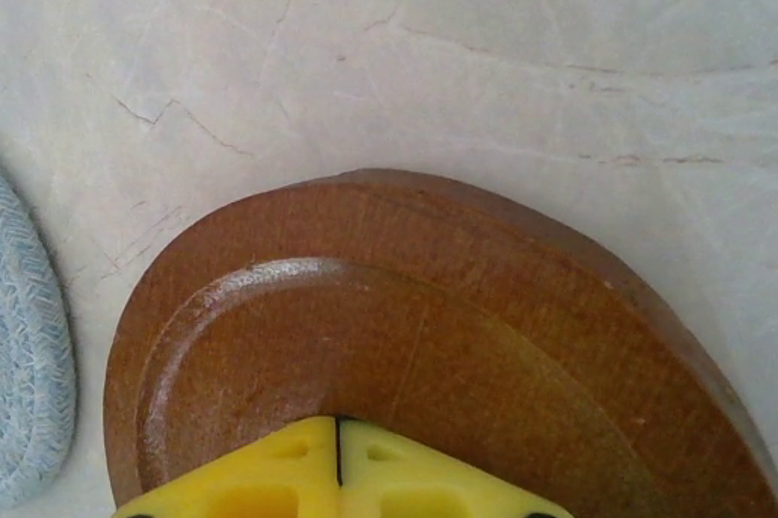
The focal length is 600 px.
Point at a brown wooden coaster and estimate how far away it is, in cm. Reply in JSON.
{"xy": [419, 305], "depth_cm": 7.4}
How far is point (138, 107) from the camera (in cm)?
10.7
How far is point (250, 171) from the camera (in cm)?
9.7
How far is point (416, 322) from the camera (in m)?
0.075
